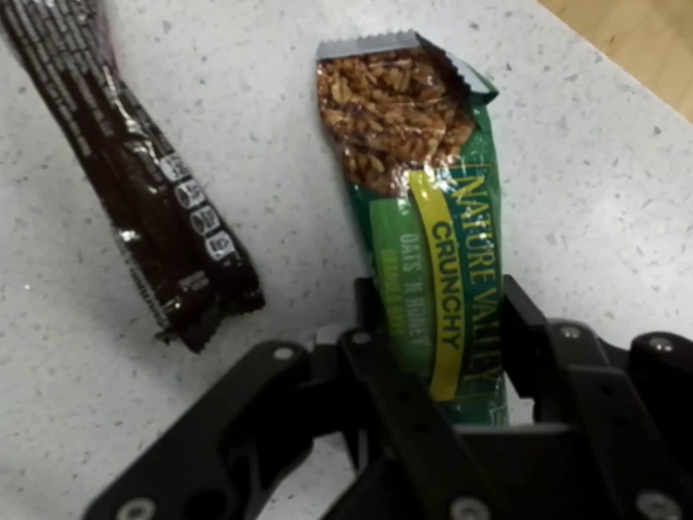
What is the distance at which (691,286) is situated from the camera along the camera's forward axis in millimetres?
172

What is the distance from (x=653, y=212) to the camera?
0.554 feet

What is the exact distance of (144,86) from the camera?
16.7cm

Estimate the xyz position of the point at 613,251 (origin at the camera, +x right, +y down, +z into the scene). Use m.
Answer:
(0.086, -0.003, 0.171)

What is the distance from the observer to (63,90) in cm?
14.0

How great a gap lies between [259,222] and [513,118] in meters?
0.087

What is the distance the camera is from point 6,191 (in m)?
0.173

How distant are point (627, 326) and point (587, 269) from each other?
2.3 cm

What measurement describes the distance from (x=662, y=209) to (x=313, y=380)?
0.415 ft

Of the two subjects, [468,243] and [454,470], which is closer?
[454,470]

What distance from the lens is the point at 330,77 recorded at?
15.6 cm

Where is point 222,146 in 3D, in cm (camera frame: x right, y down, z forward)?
(-4.0, -3.6, 16.9)

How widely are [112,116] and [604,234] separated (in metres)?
0.152

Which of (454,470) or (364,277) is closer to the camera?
(454,470)

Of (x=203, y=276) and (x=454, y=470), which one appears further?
(x=203, y=276)

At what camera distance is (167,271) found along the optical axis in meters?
0.151

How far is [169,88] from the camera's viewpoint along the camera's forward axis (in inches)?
6.58
